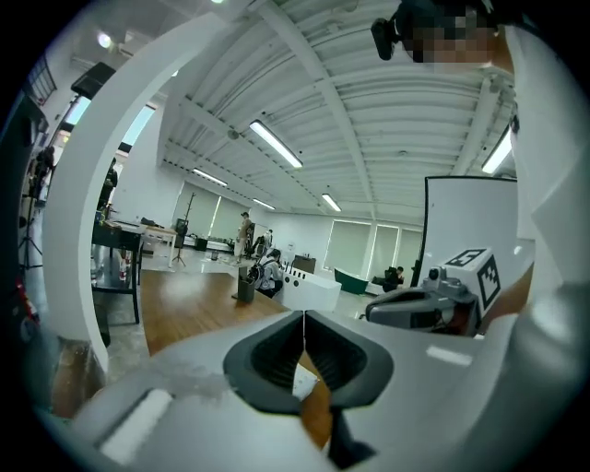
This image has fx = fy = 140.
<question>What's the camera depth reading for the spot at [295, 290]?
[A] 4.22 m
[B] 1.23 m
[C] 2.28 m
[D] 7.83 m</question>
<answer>C</answer>
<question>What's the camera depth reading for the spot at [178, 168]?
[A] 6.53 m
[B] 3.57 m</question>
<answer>B</answer>
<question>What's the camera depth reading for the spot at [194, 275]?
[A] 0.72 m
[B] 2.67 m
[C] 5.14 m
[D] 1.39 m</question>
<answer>A</answer>
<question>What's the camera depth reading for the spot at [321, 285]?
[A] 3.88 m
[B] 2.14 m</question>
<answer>B</answer>
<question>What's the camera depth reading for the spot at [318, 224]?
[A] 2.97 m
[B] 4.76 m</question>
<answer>B</answer>
